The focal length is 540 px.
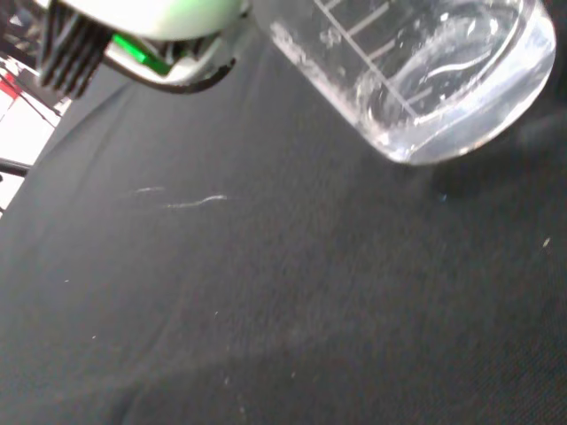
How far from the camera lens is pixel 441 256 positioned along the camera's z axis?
0.149 m

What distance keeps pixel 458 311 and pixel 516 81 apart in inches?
2.71

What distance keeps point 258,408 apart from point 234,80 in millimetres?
238

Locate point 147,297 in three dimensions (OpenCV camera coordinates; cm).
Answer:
(-6.6, 4.0, 26.0)

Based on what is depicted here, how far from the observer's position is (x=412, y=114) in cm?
15.9

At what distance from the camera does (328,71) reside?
0.520 ft

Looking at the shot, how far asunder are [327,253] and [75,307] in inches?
7.74

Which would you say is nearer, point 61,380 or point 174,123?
point 61,380

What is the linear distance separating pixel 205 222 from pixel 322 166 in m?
0.073

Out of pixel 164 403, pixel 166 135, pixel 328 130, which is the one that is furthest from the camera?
pixel 166 135

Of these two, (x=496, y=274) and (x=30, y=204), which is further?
(x=30, y=204)

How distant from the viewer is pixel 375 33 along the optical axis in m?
0.146

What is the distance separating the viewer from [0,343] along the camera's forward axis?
1.242ft

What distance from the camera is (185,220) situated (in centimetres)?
28.0

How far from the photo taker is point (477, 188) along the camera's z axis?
0.504 ft

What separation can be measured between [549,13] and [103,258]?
0.268 meters

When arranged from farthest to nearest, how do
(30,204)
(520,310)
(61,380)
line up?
(30,204) → (61,380) → (520,310)

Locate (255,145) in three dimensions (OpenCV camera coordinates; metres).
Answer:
(-0.015, -0.034, 0.273)

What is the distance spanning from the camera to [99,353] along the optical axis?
261mm

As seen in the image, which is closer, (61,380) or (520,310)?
(520,310)

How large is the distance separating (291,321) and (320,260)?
2.3cm

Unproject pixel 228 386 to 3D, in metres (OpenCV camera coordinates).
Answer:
(-0.019, 0.057, 0.180)

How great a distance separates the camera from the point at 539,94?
0.518ft
